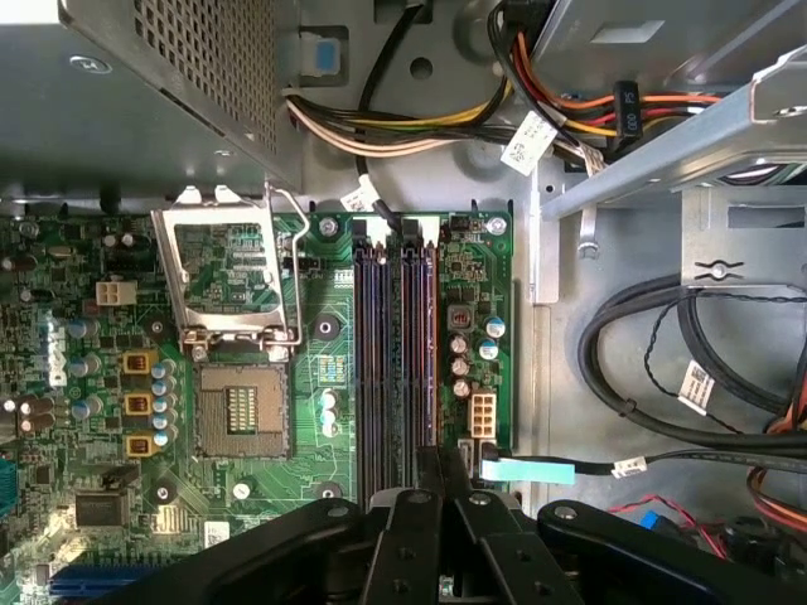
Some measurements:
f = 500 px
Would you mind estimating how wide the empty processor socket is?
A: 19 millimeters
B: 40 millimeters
B
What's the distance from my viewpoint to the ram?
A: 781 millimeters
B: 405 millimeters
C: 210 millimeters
C
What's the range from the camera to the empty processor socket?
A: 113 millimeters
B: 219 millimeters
B
